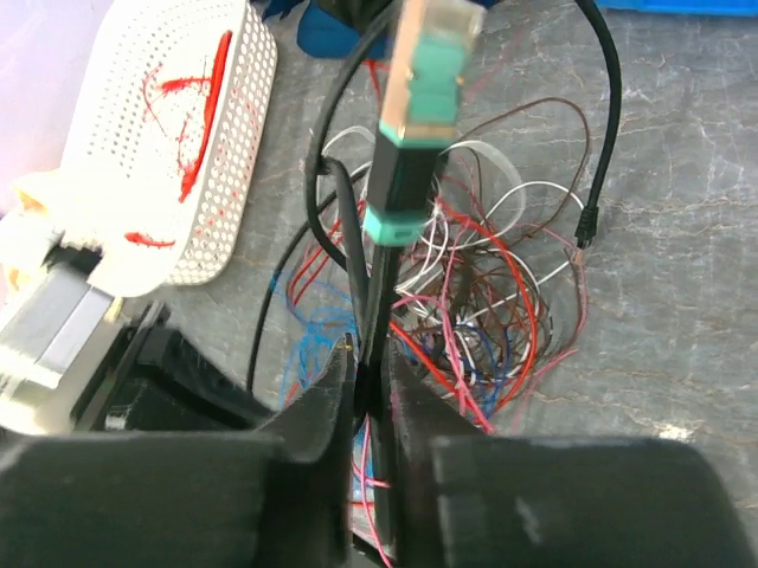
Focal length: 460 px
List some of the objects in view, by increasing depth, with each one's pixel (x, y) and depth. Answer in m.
1. red wire: [528, 365], 0.342 m
2. red wire: [190, 176], 0.547 m
3. red wire: [137, 238], 0.562 m
4. white plastic basket: [136, 128], 0.589 m
5. red wire: [171, 85], 0.592 m

